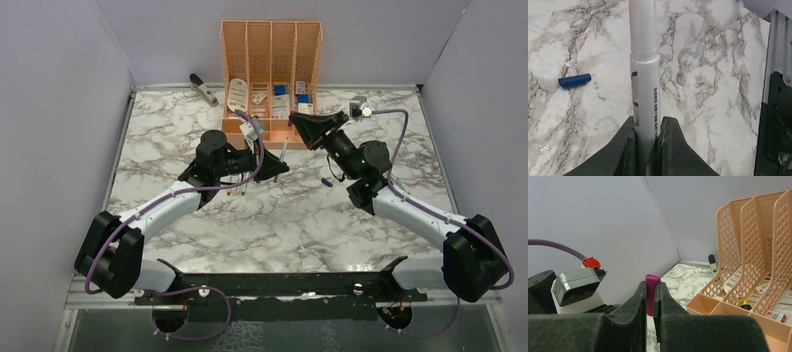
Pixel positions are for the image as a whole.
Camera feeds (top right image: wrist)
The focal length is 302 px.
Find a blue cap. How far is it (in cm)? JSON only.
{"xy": [575, 81], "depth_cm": 38.6}
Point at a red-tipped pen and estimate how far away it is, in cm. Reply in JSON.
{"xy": [642, 37], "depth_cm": 9.2}
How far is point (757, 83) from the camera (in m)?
0.56
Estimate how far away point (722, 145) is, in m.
0.45
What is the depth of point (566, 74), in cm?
39.7
